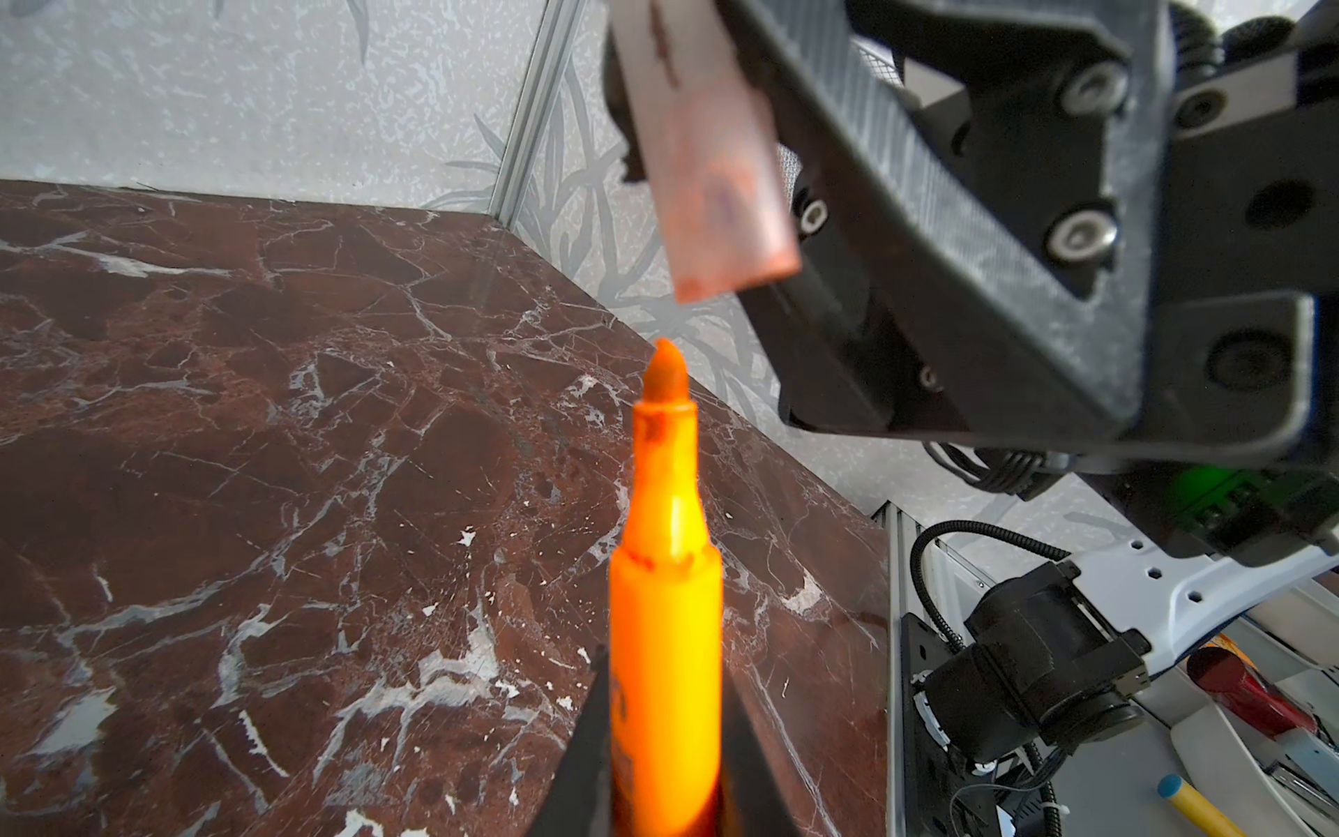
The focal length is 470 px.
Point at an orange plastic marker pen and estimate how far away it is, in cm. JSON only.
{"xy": [667, 591], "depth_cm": 5.6}
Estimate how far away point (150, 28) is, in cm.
36.5
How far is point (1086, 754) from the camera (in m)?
0.445
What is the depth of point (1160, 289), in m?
0.071
